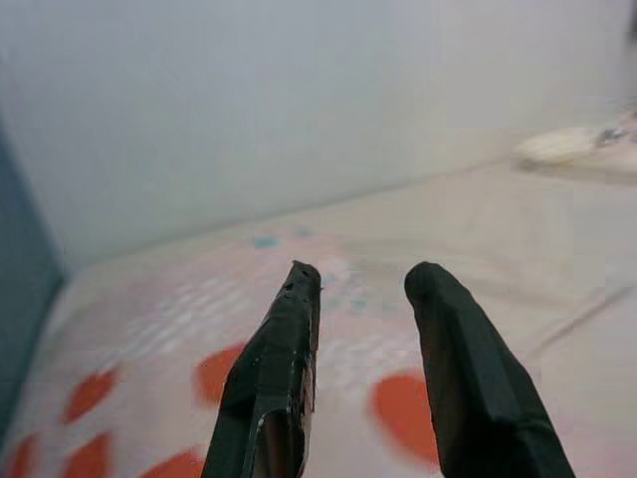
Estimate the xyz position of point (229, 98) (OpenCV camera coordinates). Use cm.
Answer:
(-19.7, -29.8, 86.2)

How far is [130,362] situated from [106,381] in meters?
0.019

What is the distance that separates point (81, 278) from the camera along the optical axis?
0.791 metres

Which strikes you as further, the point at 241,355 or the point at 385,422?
the point at 385,422

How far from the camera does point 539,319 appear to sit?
1.668ft

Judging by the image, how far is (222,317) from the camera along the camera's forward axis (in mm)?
325

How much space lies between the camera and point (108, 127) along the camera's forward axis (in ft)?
2.667

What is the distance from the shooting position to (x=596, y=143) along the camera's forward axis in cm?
103.4

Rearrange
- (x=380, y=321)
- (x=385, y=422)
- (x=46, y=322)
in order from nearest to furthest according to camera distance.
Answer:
(x=385, y=422)
(x=380, y=321)
(x=46, y=322)

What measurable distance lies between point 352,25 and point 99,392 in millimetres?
893

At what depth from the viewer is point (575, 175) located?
3.184 ft

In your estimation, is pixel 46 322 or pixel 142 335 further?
pixel 46 322

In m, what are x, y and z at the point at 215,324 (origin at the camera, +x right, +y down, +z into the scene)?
(-0.083, 0.068, 0.317)

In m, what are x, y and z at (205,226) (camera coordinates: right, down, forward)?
(-0.262, -0.025, 0.913)

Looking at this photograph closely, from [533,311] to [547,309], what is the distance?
0.019 meters

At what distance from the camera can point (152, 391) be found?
26.0 cm

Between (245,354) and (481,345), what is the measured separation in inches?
1.64

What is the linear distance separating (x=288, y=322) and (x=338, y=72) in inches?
37.21

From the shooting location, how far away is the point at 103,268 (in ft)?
2.683

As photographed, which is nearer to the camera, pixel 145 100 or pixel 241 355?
pixel 241 355

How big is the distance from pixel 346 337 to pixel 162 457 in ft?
0.432

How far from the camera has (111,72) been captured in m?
0.800

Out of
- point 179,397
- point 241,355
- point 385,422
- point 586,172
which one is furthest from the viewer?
point 586,172
